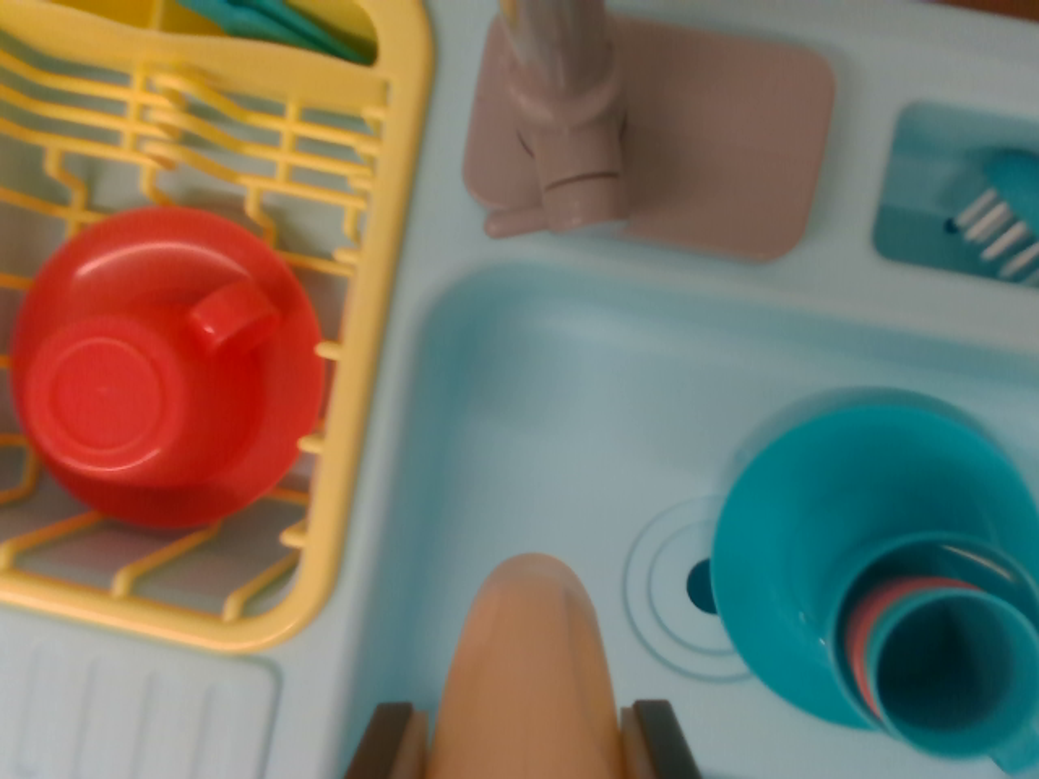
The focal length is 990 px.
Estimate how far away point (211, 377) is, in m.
0.285
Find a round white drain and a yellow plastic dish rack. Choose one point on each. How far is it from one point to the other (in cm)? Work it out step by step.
Round white drain: at (669, 599), depth: about 31.9 cm
Yellow plastic dish rack: at (182, 81), depth: about 27.5 cm
Difference across the image: about 20.7 cm
Depth difference = 31.9 - 27.5 = 4.4 cm
Total distance = sqrt(difference across the image^2 + depth difference^2) = sqrt(20.7^2 + 4.4^2) = 21.2 cm
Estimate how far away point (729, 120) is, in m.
0.238
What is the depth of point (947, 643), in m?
0.288
